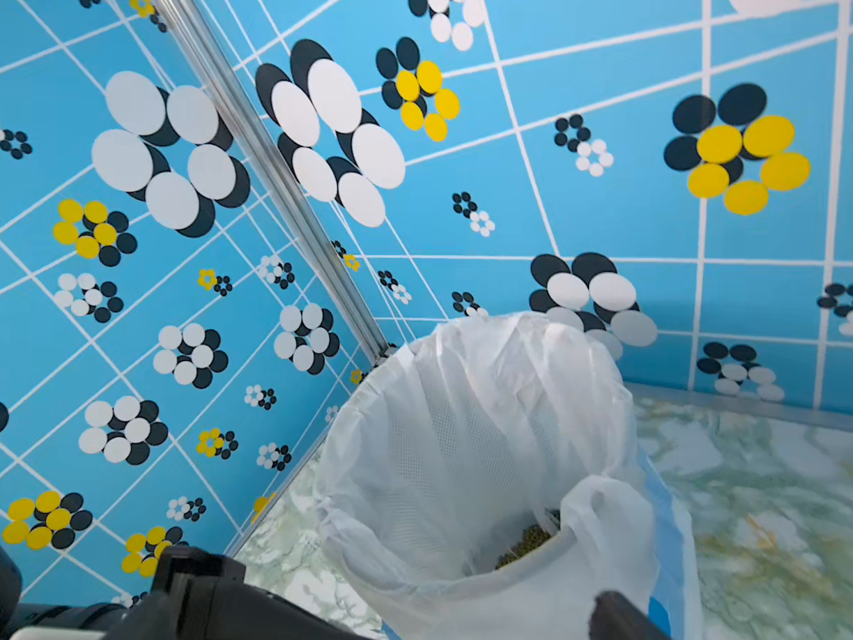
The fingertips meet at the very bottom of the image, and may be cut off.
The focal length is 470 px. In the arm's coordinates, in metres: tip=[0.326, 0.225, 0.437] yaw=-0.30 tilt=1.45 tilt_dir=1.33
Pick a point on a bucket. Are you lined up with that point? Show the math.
Bucket: pixel (471, 392)
Going straight down, the gripper lands: below the picture
Gap right in the picture: about 0.007 m
Gap up in the picture: about 0.302 m
Picture right, in the arm's axes = (cos(yaw), sin(yaw)) = (cos(-0.30), sin(-0.30)) = (0.955, -0.296)
Picture up, in the arm's axes = (-sin(yaw), cos(yaw)) = (0.296, 0.955)
Move = gap right * picture right + gap up * picture up = 0.007 * (0.955, -0.296) + 0.302 * (0.296, 0.955) = (0.096, 0.286) m
Goal = tip + move = (0.326, 0.225) + (0.096, 0.286) = (0.422, 0.511) m
Distance to move = sqrt(0.096^2 + 0.286^2) = 0.302 m
Lined up (within 0.02 m)? 0.302 >= 0.02, so no
